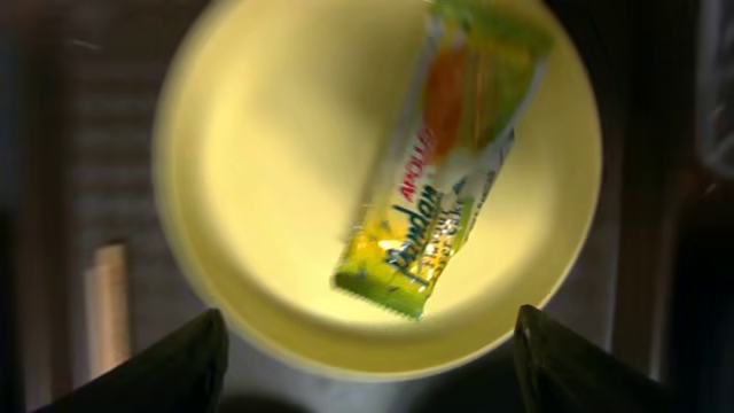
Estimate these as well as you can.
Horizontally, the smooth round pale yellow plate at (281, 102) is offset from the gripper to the left.
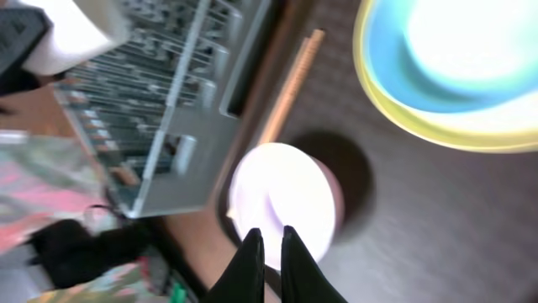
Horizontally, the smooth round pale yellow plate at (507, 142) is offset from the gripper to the right.
